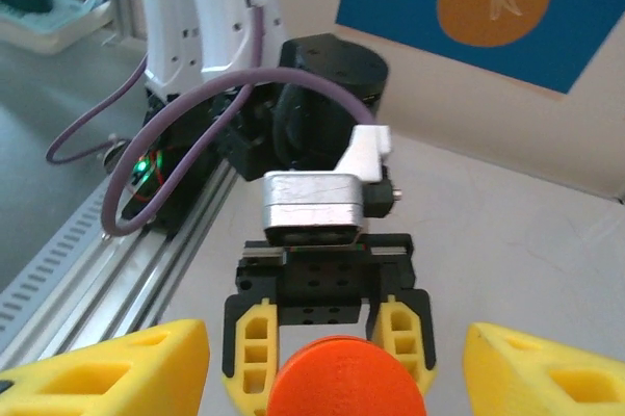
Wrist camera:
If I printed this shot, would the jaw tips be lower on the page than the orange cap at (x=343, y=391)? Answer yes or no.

No.

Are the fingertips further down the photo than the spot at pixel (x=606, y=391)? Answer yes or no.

No.

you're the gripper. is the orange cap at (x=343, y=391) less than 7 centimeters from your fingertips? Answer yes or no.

Yes.

